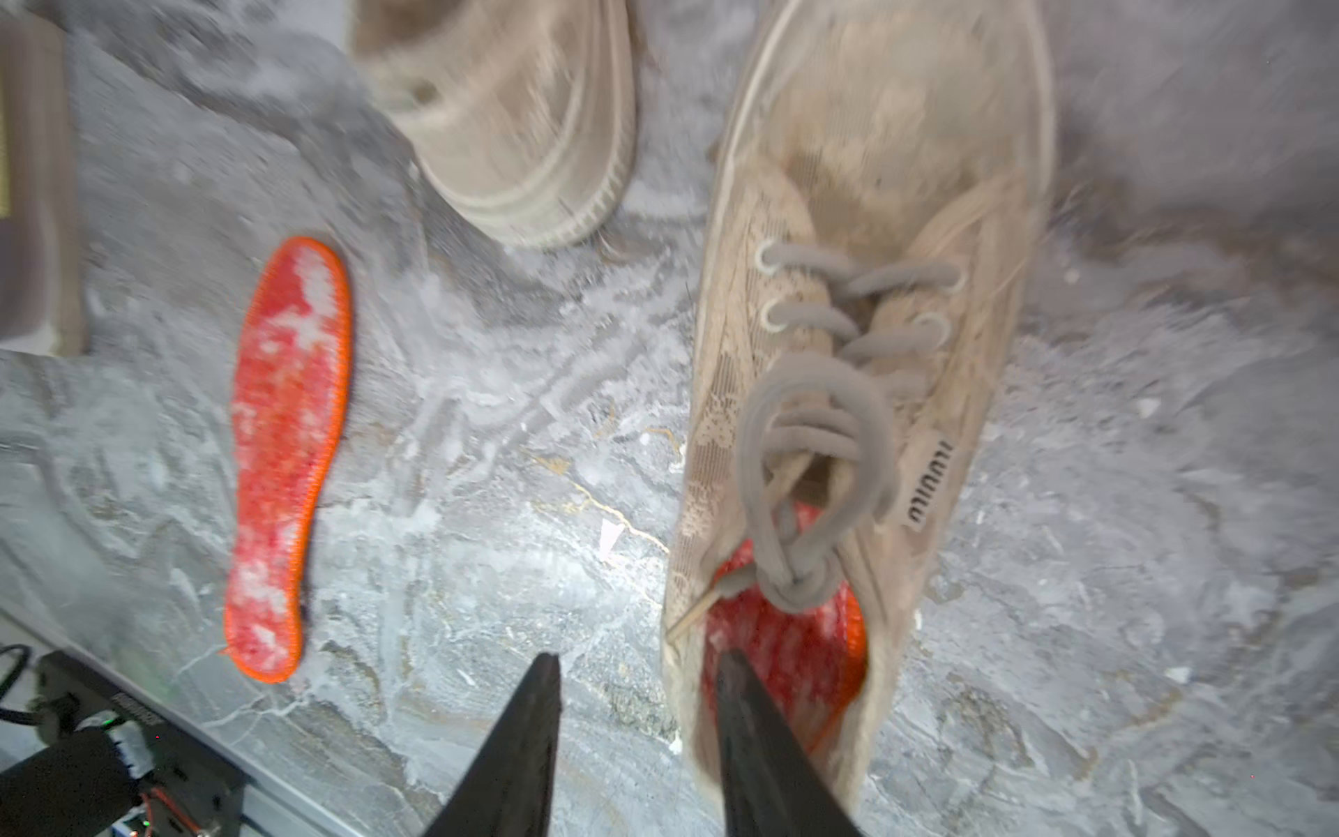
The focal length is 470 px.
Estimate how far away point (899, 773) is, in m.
0.19
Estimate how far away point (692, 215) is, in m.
0.19
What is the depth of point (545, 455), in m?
0.22
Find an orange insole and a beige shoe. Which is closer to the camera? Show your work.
Orange insole: pixel (290, 381), depth ≈ 24.4 cm
Beige shoe: pixel (499, 82), depth ≈ 13.3 cm
Comparison: 13.3 < 24.4
Closer to the camera: beige shoe
